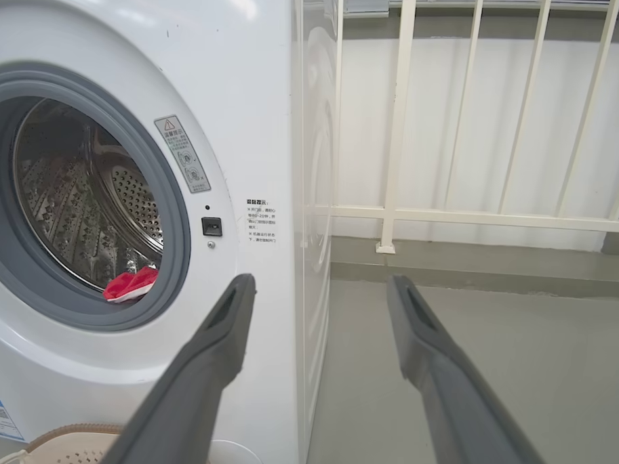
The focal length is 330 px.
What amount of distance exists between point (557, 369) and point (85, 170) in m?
1.236

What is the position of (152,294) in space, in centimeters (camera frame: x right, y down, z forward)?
(-20.4, 8.2, 42.6)

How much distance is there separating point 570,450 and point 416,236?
0.929 meters

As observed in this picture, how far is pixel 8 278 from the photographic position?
0.464 meters

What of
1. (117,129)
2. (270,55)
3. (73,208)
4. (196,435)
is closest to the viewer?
(196,435)

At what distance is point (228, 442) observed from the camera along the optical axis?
47.7 centimetres

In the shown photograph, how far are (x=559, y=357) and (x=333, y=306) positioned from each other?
24.84 inches

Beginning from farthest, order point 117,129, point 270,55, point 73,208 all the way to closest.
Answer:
point 73,208
point 117,129
point 270,55

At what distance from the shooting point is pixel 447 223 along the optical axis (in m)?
1.386

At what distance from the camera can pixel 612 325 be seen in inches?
37.75

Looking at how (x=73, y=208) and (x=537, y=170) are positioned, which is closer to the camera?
(x=73, y=208)

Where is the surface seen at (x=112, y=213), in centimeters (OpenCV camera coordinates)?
(-48.1, -4.6, 81.2)

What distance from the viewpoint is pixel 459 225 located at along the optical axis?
4.534 ft

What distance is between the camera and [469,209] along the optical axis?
1.305 meters

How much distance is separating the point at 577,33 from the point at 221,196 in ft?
4.331

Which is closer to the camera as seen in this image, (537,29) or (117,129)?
(117,129)

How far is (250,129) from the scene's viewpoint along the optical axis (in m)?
0.322

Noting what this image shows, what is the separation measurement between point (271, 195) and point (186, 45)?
15.2 cm

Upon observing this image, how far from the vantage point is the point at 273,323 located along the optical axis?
39.0 cm

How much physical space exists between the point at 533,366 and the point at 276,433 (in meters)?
0.710

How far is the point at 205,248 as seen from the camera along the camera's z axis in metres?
0.393

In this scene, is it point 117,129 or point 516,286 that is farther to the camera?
point 516,286

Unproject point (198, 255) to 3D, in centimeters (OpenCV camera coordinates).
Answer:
(-13.4, 2.8, 39.8)
